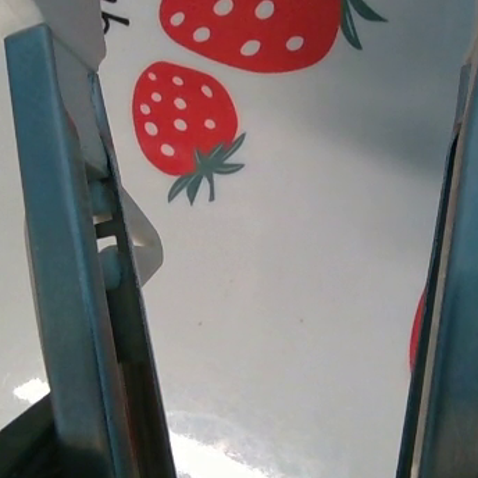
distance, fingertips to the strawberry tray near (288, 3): 0.11 m.
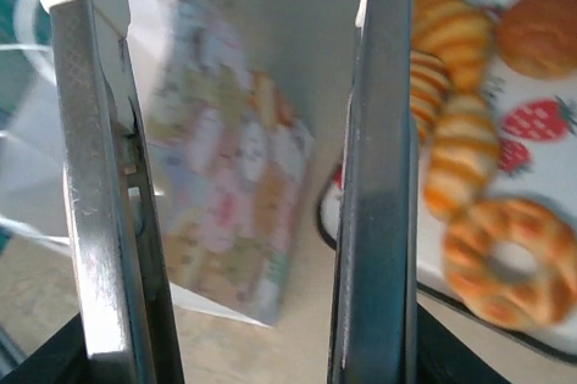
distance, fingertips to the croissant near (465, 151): 0.38 m.
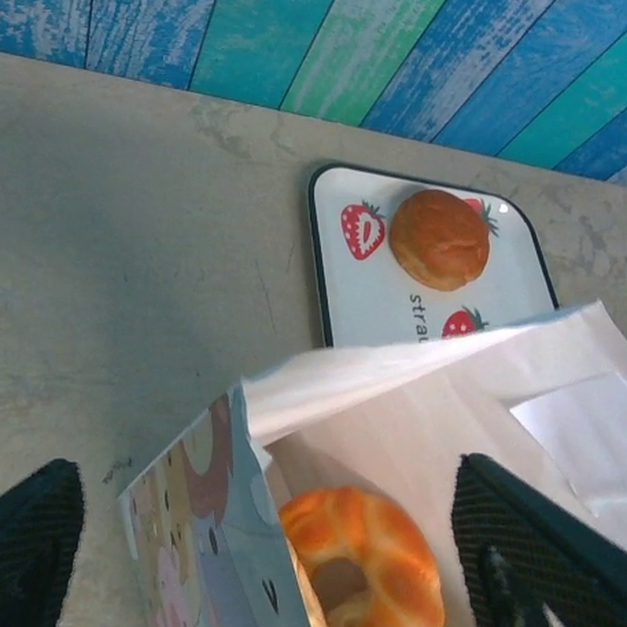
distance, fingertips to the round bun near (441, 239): 0.41 m.
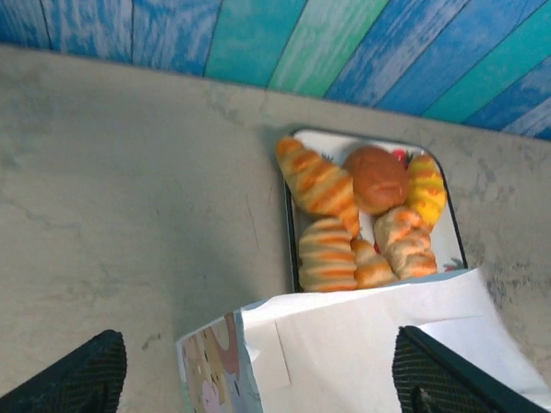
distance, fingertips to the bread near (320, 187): 0.34 m.
